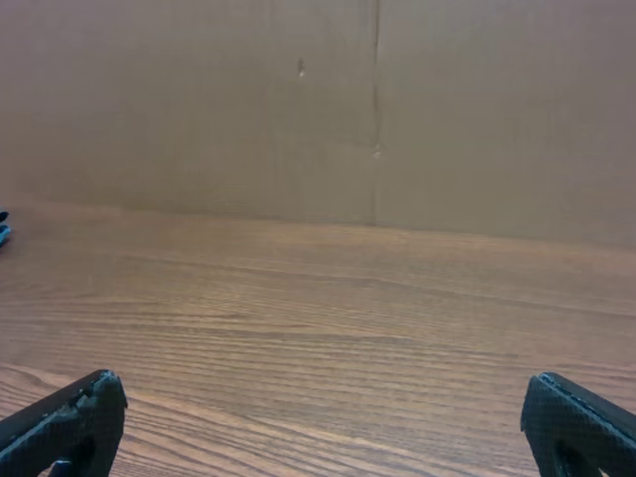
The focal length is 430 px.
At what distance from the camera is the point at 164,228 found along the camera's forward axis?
2.177 feet

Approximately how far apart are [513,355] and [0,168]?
882 millimetres

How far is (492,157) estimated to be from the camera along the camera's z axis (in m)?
0.552

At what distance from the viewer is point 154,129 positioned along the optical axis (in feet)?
2.169

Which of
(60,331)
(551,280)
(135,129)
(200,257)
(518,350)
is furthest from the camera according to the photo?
(135,129)

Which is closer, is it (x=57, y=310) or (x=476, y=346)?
(x=476, y=346)

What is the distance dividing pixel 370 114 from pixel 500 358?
13.59 inches

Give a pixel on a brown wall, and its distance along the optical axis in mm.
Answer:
(380, 106), 562 mm

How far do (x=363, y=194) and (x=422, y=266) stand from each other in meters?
0.150

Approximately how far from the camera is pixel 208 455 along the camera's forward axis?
299 mm

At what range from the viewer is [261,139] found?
24.56 inches

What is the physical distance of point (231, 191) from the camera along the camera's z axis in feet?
2.213

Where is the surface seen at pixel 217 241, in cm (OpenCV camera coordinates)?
(-14.1, 0.5, 61.1)

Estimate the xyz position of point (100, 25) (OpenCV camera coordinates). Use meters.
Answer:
(-0.310, -0.303, 0.609)

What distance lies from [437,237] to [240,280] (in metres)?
0.278

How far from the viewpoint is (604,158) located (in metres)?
0.516

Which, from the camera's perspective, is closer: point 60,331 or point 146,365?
point 146,365

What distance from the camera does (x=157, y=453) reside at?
300 millimetres
